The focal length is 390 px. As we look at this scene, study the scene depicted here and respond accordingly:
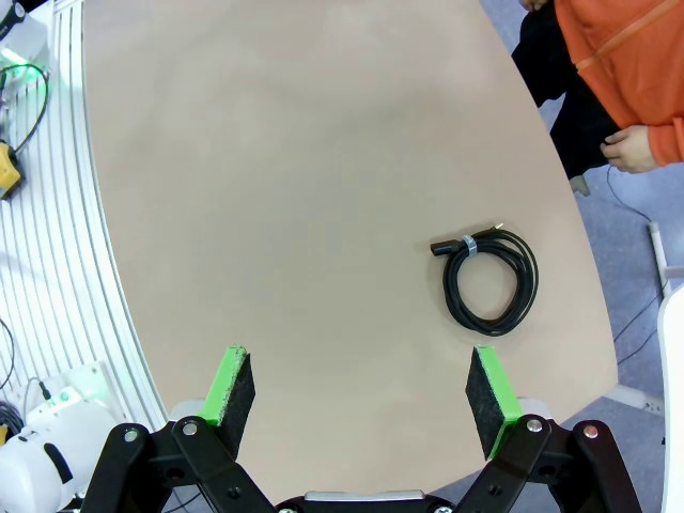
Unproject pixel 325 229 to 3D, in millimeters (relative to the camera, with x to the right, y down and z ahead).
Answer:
(-21, -40, 446)

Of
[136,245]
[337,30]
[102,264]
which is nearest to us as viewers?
[136,245]

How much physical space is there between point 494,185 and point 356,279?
8.45 inches

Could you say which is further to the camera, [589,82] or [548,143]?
[589,82]

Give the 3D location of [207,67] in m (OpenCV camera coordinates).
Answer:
(-0.178, -0.258, 0.447)

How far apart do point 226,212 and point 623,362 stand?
1.762 meters

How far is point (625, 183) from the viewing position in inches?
57.13

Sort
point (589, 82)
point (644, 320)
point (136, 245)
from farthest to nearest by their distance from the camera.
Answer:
1. point (644, 320)
2. point (589, 82)
3. point (136, 245)

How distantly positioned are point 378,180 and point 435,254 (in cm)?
11.1

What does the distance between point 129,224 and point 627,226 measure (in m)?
1.854

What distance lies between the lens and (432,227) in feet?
1.500

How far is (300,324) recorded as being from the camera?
43.7cm

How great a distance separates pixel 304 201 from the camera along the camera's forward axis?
1.463 ft

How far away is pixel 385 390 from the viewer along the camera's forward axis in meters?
0.441

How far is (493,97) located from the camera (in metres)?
0.477

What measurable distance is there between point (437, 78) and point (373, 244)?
0.798 ft

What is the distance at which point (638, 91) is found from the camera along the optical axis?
50.3cm

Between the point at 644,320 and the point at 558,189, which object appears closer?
the point at 558,189

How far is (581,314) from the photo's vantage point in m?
0.470

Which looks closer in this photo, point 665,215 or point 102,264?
point 102,264

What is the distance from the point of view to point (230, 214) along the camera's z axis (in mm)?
438

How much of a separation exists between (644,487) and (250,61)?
7.992 feet

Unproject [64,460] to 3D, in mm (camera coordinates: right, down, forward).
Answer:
(-373, 262, 379)
